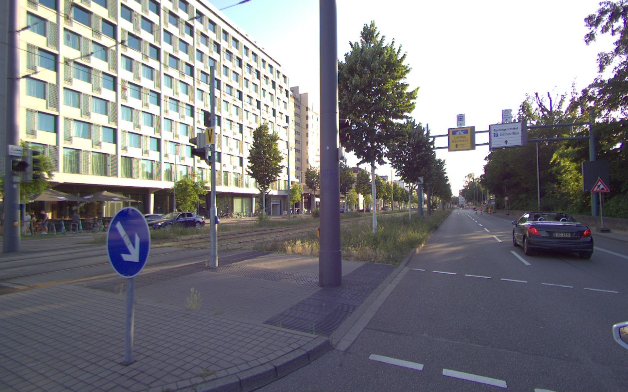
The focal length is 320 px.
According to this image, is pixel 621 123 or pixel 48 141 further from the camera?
pixel 48 141

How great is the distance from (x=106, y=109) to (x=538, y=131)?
158 feet

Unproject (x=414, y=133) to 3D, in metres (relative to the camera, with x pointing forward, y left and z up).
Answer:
(19.86, -6.08, 3.83)

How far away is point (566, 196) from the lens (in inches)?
1151

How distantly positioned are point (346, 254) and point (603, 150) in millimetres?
24504

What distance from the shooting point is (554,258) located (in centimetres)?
948

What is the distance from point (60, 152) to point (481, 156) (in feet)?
240

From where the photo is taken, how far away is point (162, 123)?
41432 mm

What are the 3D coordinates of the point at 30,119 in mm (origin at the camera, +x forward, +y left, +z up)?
(28650, 25419, 6796)

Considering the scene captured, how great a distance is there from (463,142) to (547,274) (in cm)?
1858

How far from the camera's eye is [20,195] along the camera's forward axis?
2287cm

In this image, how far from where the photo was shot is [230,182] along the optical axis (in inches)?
2135

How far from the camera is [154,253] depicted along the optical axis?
976cm

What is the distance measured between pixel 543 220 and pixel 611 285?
414 cm

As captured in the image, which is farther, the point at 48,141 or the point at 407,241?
the point at 48,141

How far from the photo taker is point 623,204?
1799 centimetres

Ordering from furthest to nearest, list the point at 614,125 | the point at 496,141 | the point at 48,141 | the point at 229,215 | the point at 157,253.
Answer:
the point at 229,215
the point at 48,141
the point at 496,141
the point at 614,125
the point at 157,253

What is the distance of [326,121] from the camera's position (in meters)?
5.96

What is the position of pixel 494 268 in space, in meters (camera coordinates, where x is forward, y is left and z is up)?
(7.91, -4.38, -1.66)

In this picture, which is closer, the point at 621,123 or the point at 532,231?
the point at 532,231

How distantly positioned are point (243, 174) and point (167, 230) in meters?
41.3

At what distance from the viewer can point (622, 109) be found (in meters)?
22.7

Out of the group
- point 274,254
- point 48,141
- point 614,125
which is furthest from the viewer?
point 48,141
